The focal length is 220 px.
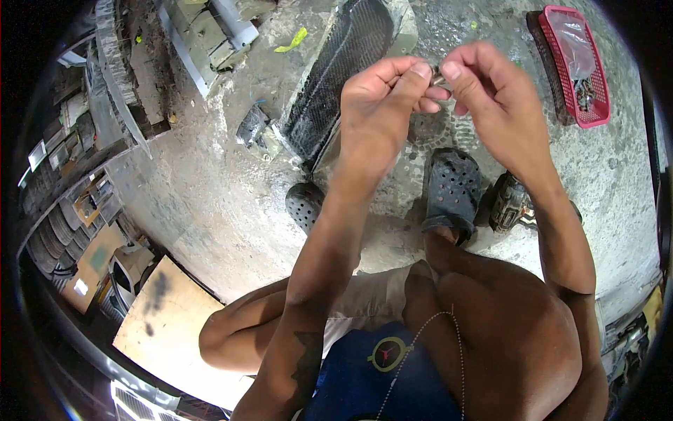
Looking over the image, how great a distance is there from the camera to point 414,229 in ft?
1.71

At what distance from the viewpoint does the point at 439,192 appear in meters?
0.38

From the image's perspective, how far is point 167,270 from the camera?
1310 mm

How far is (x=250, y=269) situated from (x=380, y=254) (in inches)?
27.06

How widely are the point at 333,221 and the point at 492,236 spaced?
1.455 feet

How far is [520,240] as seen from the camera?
42.8 cm

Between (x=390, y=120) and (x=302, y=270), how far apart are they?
0.681 ft

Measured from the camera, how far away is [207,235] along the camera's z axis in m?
0.91

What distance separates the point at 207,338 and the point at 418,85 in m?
0.50

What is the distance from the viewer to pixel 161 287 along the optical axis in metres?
1.27

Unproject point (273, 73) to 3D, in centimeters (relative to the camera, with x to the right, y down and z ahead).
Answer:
(-14.6, -30.1, 34.6)

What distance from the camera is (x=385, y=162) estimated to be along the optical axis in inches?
7.15

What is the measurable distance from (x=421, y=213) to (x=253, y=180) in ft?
1.52

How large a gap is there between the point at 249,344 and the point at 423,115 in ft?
1.74

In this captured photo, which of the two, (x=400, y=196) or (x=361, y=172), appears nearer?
(x=361, y=172)

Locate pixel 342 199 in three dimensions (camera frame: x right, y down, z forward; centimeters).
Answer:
(-0.2, -2.2, 21.6)

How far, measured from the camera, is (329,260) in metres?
0.26

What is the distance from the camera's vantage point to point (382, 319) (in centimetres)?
37.2

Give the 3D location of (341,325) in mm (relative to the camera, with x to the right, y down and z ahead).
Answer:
(-7, 207, 396)

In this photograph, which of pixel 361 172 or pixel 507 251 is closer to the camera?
pixel 361 172
